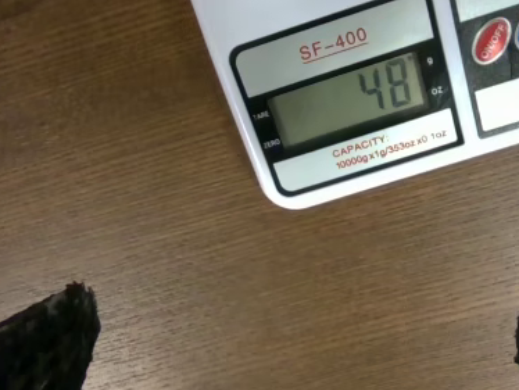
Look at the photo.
If the camera swivels sideways, in which direction, left or right, is the scale at x=428, y=35 lost before it is ever centred?
[a] left
[b] right
[a]
Does the part of the scale at x=428, y=35 fall inside the left half of the frame?
[a] yes
[b] no
[b]
